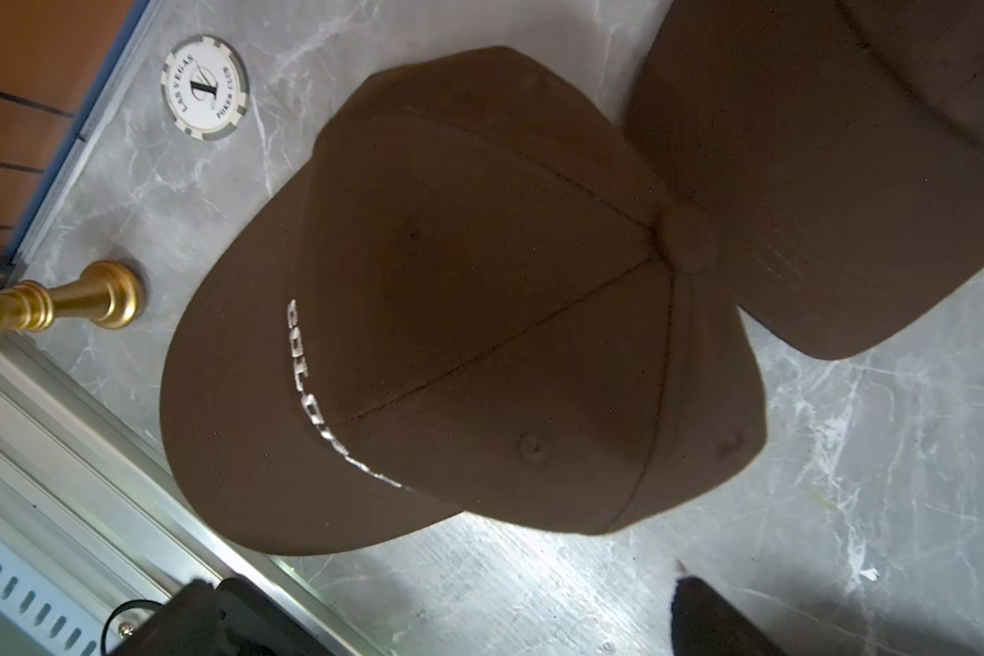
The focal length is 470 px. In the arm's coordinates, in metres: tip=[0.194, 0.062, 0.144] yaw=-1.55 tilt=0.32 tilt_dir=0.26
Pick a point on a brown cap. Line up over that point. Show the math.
Brown cap: pixel (455, 338)
Where the gripper would land: (459, 507)
Error right in the image ≈ 0.000 m
Error up in the image ≈ 0.047 m
Image right, in the arm's axes = (cos(yaw), sin(yaw)) = (cos(-1.55), sin(-1.55)) = (0.021, -1.000)
Image up, in the arm's axes = (-sin(yaw), cos(yaw)) = (1.000, 0.021)
Move = error right × image right + error up × image up = 0.000 × (0.021, -1.000) + 0.047 × (1.000, 0.021) = (0.047, 0.001) m
Goal = tip + move = (0.194, 0.062) + (0.047, 0.001) = (0.241, 0.063) m
Distance to move = √(0.047² + 0.001²) = 0.047 m
Already lined up (within 0.02 m)? 0.047 ≥ 0.02, so no
